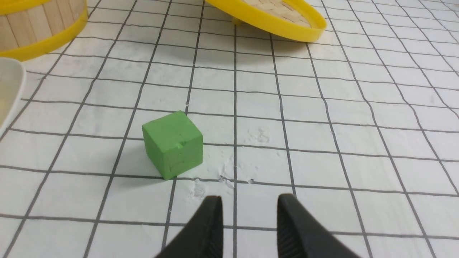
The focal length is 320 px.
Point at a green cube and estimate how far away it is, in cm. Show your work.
Location: (173, 135)
Endpoints: (161, 117), (187, 170)
Span in the image = √((187 − 161)² + (170 − 117)²) = 59 px
Real span ≈ 4.6 cm
Depth = focal length × real span ÷ span in the image = 320 × 4.6 ÷ 59 = 24.9 cm
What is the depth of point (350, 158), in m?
0.289
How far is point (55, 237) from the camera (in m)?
0.214
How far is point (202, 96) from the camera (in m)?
0.334
